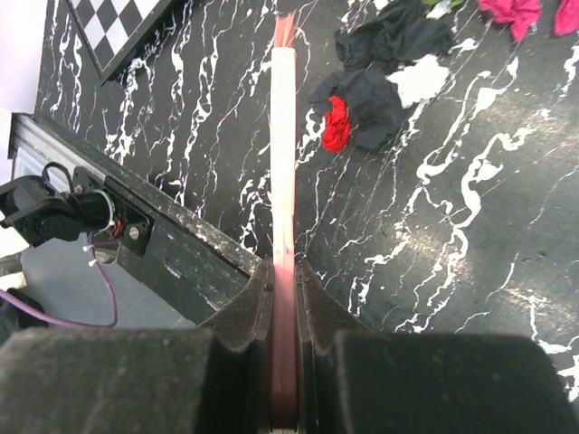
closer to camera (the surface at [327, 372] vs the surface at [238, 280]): The surface at [327, 372].
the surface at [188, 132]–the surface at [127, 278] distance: 0.275 meters.
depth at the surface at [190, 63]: 0.450 meters.
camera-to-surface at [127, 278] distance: 0.580 meters.
